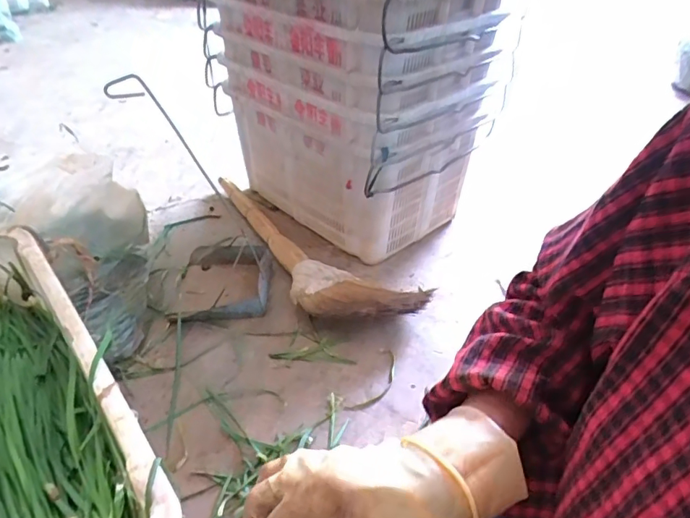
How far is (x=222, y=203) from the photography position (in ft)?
4.410

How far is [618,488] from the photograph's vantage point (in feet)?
0.755

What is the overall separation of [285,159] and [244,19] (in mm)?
321

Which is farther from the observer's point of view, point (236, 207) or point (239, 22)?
point (236, 207)

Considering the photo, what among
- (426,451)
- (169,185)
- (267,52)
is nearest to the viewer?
(426,451)

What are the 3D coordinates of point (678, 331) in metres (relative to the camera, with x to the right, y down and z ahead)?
(0.145, 0.032, 0.211)

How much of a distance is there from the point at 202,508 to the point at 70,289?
0.474 meters

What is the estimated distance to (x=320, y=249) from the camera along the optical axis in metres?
1.247

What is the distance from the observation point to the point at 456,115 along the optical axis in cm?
105.7

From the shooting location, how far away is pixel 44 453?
584 millimetres

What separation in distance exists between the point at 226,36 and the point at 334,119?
38.2cm

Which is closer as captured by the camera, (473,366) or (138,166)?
(473,366)

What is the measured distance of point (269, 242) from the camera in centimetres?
125.1

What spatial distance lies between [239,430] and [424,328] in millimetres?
432

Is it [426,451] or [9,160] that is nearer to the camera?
[426,451]

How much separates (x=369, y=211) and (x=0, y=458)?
0.804 meters

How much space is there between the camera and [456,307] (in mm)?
1106

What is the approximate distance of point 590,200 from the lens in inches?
89.73

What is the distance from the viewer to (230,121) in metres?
1.335

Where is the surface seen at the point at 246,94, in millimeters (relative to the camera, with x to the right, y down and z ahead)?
(-245, -411, 1207)

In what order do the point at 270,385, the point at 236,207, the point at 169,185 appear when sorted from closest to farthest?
the point at 270,385, the point at 236,207, the point at 169,185

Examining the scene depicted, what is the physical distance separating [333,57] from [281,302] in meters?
0.525

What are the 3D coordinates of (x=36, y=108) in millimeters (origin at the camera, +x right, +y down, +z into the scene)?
(-1165, -569, 1826)
